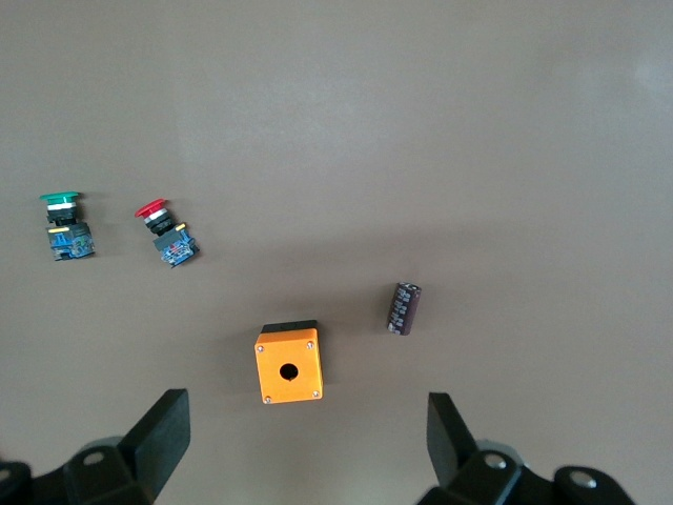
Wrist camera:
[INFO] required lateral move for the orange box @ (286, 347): left
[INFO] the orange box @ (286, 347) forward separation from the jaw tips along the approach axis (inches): 11.9
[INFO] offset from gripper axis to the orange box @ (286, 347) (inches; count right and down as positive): [-1.9, 3.3]
